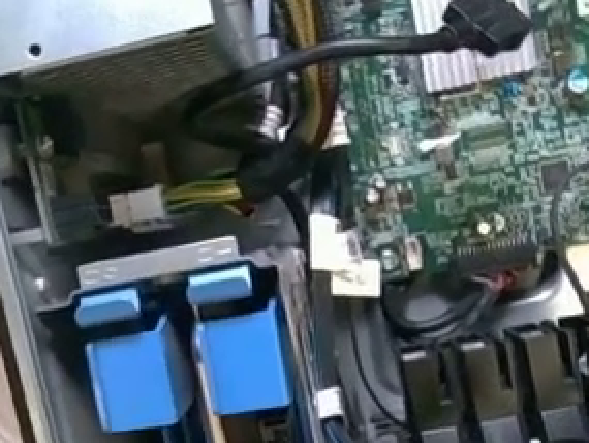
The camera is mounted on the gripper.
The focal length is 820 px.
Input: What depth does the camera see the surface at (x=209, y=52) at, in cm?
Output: 23.2 centimeters
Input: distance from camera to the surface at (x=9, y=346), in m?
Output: 0.206 meters
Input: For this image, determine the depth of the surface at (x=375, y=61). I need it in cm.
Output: 35.1 centimeters
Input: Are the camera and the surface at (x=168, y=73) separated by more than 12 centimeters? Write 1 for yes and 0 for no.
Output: 1
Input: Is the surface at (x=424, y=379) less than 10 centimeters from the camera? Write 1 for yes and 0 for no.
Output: 0
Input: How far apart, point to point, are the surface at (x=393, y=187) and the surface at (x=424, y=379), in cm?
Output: 10.0 centimeters
